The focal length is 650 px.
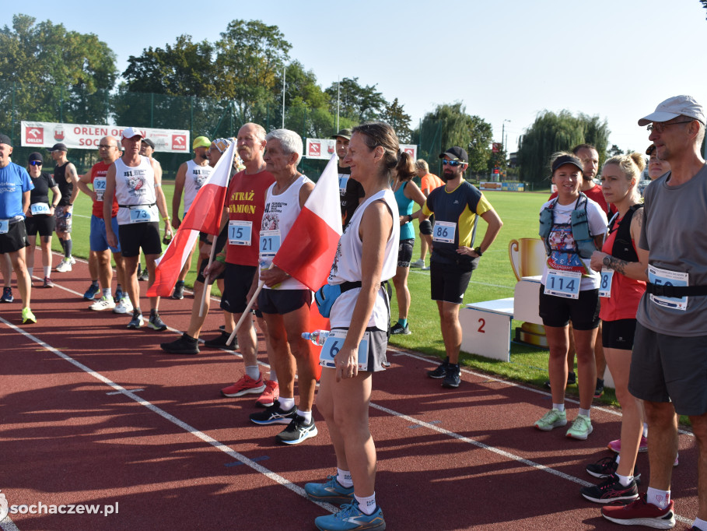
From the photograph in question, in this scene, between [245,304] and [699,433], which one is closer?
[699,433]

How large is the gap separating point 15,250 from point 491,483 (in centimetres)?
678

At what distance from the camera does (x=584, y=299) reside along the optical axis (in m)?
4.93

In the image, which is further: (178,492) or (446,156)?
(446,156)

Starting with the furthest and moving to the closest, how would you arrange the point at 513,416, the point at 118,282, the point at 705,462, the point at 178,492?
the point at 118,282 > the point at 513,416 > the point at 178,492 > the point at 705,462

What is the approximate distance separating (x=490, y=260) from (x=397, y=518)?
13.2 meters

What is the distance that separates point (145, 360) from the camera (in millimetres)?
7038

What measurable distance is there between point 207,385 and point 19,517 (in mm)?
2628

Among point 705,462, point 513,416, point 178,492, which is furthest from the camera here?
point 513,416

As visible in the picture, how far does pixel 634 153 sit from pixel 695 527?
101 inches

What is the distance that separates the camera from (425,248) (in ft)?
50.9

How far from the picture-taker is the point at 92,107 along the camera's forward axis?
33.9m

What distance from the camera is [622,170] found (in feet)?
14.0

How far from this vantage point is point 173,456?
4.55m

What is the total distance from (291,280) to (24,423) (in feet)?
7.99

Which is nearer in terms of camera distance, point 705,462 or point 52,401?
point 705,462

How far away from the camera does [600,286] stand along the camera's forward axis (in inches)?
179

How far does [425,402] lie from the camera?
5899 mm

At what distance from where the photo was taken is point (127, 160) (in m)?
8.42

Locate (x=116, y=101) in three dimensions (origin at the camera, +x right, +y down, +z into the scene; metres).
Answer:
(-12.55, -8.67, 34.55)

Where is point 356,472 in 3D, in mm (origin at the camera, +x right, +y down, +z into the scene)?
(17, 1077, 3377)

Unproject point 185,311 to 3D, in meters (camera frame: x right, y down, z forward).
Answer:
(-2.47, 0.68, 9.61)

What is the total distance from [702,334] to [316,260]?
2.17 meters
